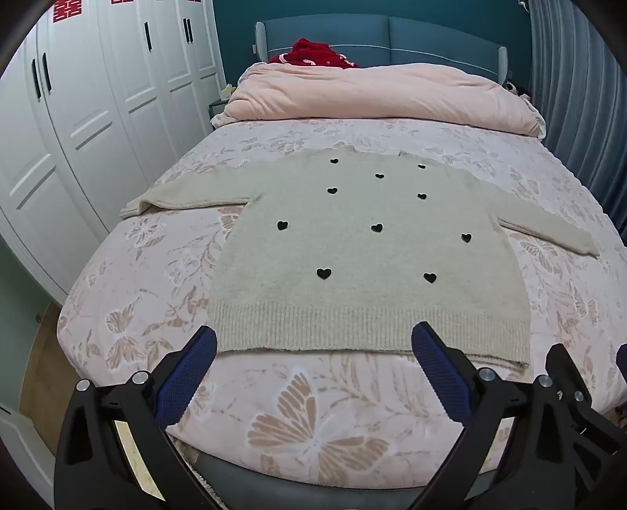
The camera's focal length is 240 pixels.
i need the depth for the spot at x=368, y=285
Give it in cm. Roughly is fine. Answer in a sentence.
From the lens, the spot at x=368, y=285 is about 31cm away.
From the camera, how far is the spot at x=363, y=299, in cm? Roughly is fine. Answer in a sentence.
From the lens, the spot at x=363, y=299 is about 30cm away.
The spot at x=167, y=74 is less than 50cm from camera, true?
nope
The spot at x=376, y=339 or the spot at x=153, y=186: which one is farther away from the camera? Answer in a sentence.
As for the spot at x=376, y=339 and the spot at x=153, y=186, the farther away is the spot at x=153, y=186.
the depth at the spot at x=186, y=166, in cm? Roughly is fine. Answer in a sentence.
Along the camera's viewing axis, the spot at x=186, y=166 is 64cm out.
